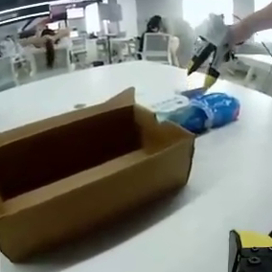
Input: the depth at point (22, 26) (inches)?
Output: 192.3in.
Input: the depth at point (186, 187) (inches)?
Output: 12.4in.
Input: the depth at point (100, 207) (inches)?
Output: 8.8in.
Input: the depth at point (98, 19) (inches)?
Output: 140.6in.
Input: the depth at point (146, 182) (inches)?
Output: 9.8in.
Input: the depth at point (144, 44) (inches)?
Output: 113.7in.
